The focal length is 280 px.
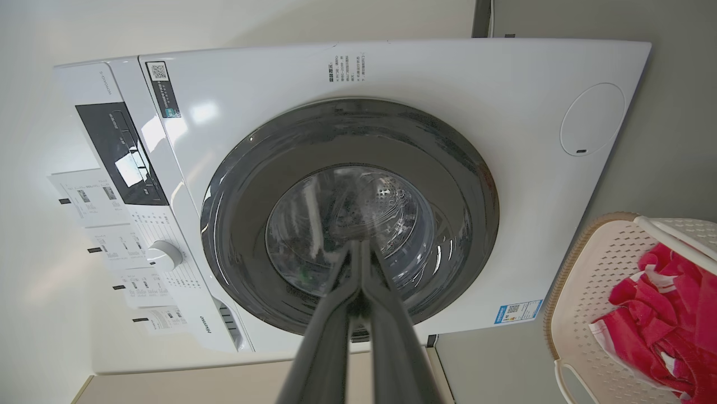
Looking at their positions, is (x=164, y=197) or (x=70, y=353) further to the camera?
(x=70, y=353)

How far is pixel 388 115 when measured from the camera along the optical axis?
357 millimetres

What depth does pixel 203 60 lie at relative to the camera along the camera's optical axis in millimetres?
347

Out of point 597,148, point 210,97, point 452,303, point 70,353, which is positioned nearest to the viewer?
point 210,97

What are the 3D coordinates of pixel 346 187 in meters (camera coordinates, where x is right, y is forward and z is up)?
(-0.018, 0.482, 0.026)

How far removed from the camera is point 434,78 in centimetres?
37.0

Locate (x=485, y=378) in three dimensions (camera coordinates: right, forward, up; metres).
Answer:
(0.494, 1.031, -0.673)

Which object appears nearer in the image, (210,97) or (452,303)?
(210,97)

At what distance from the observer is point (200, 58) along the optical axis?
346 mm

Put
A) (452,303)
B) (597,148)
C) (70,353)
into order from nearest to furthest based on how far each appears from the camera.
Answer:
1. (597,148)
2. (452,303)
3. (70,353)

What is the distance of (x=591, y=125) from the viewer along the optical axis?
42.6cm

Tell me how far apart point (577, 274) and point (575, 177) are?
0.559 feet

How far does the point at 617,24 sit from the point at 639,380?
571mm

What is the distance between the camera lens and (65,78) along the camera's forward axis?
1.141 ft

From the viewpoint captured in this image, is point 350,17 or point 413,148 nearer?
point 413,148

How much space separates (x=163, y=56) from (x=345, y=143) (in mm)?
257

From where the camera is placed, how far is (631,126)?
1.413ft

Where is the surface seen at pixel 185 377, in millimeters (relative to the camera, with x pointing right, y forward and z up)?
(-772, 1205, -789)

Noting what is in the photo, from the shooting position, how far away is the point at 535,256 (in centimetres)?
56.6

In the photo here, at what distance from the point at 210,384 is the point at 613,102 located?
1.620 metres

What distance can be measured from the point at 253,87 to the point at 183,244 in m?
0.312

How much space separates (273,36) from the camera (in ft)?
2.250

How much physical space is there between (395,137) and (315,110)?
0.367 feet
